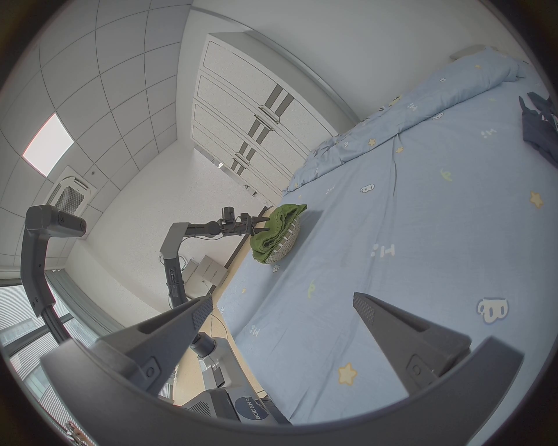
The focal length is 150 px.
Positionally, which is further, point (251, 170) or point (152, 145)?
point (152, 145)

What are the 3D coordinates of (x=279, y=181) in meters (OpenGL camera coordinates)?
(0.008, 0.549, -1.923)

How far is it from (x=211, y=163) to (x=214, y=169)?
17.0cm

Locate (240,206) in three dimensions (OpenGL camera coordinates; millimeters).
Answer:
(-913, 399, -3548)

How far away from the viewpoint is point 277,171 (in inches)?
70.79

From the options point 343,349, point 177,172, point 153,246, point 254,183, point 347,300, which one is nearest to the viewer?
point 343,349

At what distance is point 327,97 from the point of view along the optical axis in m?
1.15

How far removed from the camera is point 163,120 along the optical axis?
83.08 inches

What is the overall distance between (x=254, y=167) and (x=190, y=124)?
1888 mm

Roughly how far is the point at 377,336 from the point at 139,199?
3981 millimetres

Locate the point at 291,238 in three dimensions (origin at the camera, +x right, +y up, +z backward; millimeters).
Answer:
(46, -52, -524)

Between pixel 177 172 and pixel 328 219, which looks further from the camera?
pixel 177 172

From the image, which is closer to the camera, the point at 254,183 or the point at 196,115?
the point at 196,115

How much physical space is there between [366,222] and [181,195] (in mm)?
3583

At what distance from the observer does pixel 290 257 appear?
21.44 inches

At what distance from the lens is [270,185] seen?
82.85 inches

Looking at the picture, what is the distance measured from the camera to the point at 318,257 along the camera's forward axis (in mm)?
425

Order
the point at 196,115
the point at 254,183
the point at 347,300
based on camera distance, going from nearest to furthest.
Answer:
1. the point at 347,300
2. the point at 196,115
3. the point at 254,183

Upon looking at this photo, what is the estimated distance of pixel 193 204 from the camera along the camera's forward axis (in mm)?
3060

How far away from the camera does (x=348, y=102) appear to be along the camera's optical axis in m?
1.18

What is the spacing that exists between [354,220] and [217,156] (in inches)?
89.52

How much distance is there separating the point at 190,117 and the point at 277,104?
2.18 metres

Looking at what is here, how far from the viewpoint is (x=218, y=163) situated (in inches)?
134.63
